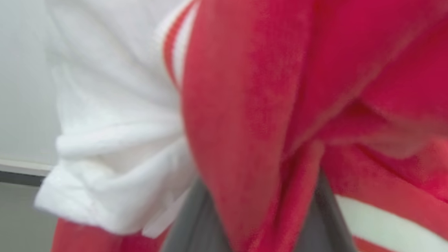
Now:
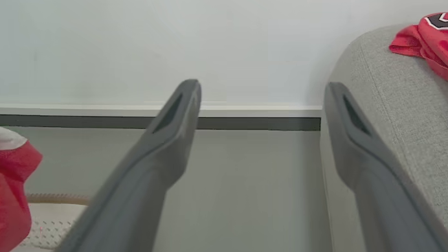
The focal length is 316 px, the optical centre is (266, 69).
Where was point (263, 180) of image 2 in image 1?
out of view
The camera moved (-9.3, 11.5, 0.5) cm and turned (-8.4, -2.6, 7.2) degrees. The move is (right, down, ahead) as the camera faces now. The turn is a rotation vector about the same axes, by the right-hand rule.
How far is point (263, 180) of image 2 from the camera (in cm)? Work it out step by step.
Match in image 1: out of view, so can't triangulate
Depth ≈ 64.2 cm
